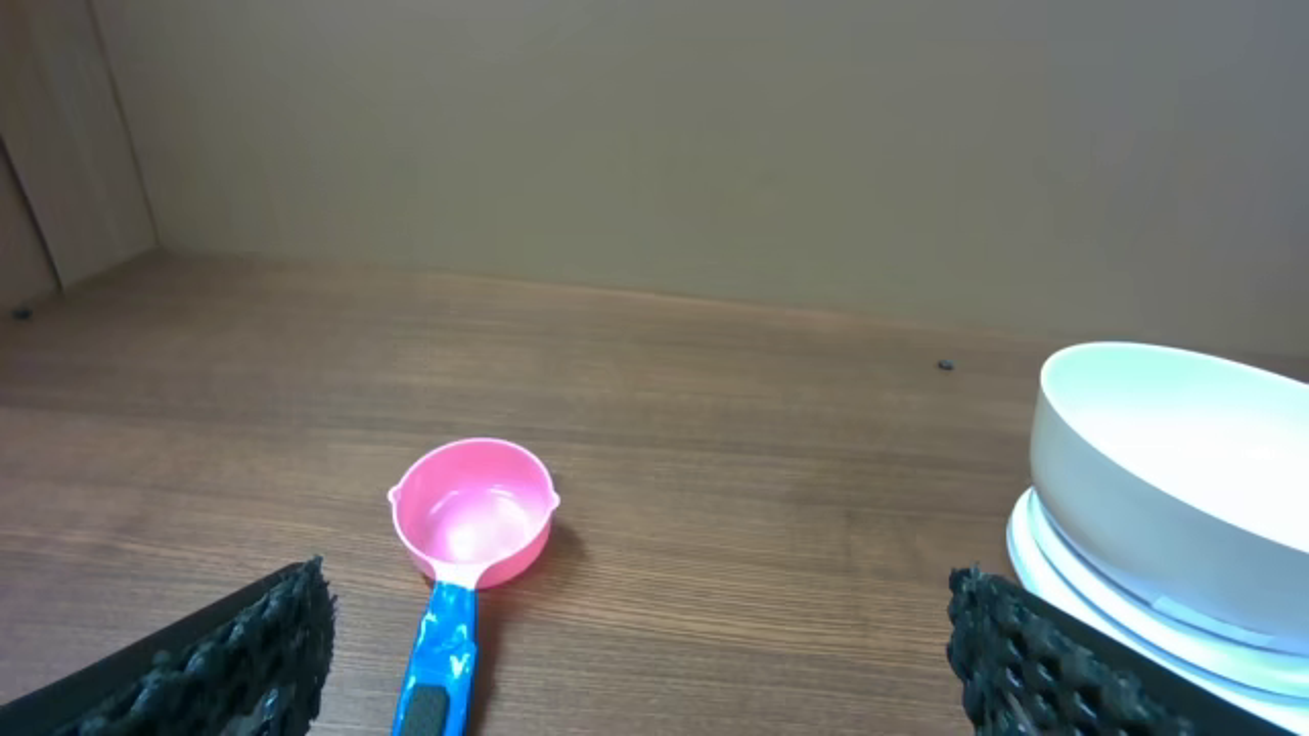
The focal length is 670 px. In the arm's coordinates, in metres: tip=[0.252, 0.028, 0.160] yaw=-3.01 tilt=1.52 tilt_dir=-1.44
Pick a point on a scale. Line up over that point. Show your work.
Scale: at (1252, 675)
Going straight down, the gripper lands: below the picture
Gap right in the picture: about 0.245 m
Gap up in the picture: about 0.103 m
Picture right, in the arm's axes = (cos(yaw), sin(yaw)) = (cos(-3.01), sin(-3.01)) = (-0.991, -0.131)
Picture up, in the arm's axes = (-sin(yaw), cos(yaw)) = (0.131, -0.991)
Move = gap right * picture right + gap up * picture up = 0.245 * (-0.991, -0.131) + 0.103 * (0.131, -0.991) = (-0.229, -0.134) m
Target = tip + move = (0.252, 0.028) + (-0.229, -0.134) = (0.023, -0.106) m
Distance to move = sqrt((-0.229)^2 + (-0.134)^2) = 0.265 m
Lined up to begin with (within 0.02 m)? 0.265 >= 0.02, so no
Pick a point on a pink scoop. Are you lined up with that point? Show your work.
Pink scoop: at (475, 499)
Going straight down, the gripper lands: below the picture
Gap right in the picture: about -0.081 m
Gap up in the picture: about 0.188 m
Picture right, in the arm's axes = (cos(yaw), sin(yaw)) = (cos(-3.01), sin(-3.01)) = (-0.991, -0.131)
Picture up, in the arm's axes = (-sin(yaw), cos(yaw)) = (0.131, -0.991)
Move = gap right * picture right + gap up * picture up = -0.081 * (-0.991, -0.131) + 0.188 * (0.131, -0.991) = (0.105, -0.176) m
Target = tip + move = (0.252, 0.028) + (0.105, -0.176) = (0.357, -0.148) m
Distance to move = sqrt(0.105^2 + (-0.176)^2) = 0.205 m
Lined up (within 0.02 m)? 0.205 >= 0.02, so no
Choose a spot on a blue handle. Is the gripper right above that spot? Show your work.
Blue handle: at (442, 657)
Going straight down, the gripper lands: below the picture
Gap right in the picture: about -0.073 m
Gap up in the picture: about 0.099 m
Picture right, in the arm's axes = (cos(yaw), sin(yaw)) = (cos(-3.01), sin(-3.01)) = (-0.991, -0.131)
Picture up, in the arm's axes = (-sin(yaw), cos(yaw)) = (0.131, -0.991)
Move = gap right * picture right + gap up * picture up = -0.073 * (-0.991, -0.131) + 0.099 * (0.131, -0.991) = (0.085, -0.089) m
Target = tip + move = (0.252, 0.028) + (0.085, -0.089) = (0.337, -0.061) m
Distance to move = sqrt(0.085^2 + (-0.089)^2) = 0.123 m
Lined up (within 0.02 m)? 0.123 >= 0.02, so no
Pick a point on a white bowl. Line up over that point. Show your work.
White bowl: at (1170, 432)
Going straight down, the gripper lands: below the picture
Gap right in the picture: about 0.287 m
Gap up in the picture: about 0.231 m
Picture right, in the arm's axes = (cos(yaw), sin(yaw)) = (cos(-3.01), sin(-3.01)) = (-0.991, -0.131)
Picture up, in the arm's axes = (-sin(yaw), cos(yaw)) = (0.131, -0.991)
Move = gap right * picture right + gap up * picture up = 0.287 * (-0.991, -0.131) + 0.231 * (0.131, -0.991) = (-0.254, -0.267) m
Target = tip + move = (0.252, 0.028) + (-0.254, -0.267) = (-0.002, -0.239) m
Distance to move = sqrt((-0.254)^2 + (-0.267)^2) = 0.369 m
Lined up to begin with (within 0.02 m)? 0.369 >= 0.02, so no
